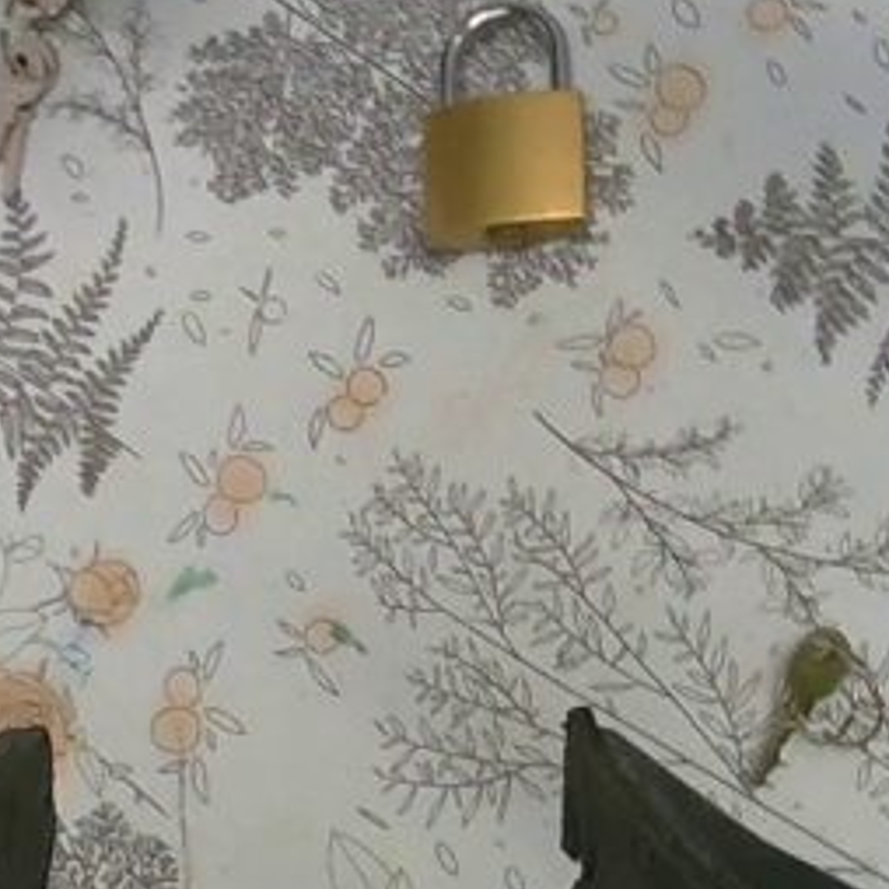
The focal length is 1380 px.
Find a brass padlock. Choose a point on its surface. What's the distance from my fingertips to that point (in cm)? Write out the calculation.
Where the fingertips would meet: at (306, 759), depth: about 14.9 cm
Brass padlock: at (502, 166), depth: about 30.2 cm
Ahead = object depth - fingertip depth = 30.2 - 14.9 = 15.3 cm
Right of the fingertips: about 4.1 cm
Down from the fingertips: about -11.0 cm
Straight-line distance = sqrt(ahead^2 + right^2 + down^2) = sqrt(15.3^2 + 4.1^2 + (-11.0)^2) = 19.3 cm
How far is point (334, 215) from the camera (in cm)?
32.9
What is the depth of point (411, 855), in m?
0.301
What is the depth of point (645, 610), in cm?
29.1
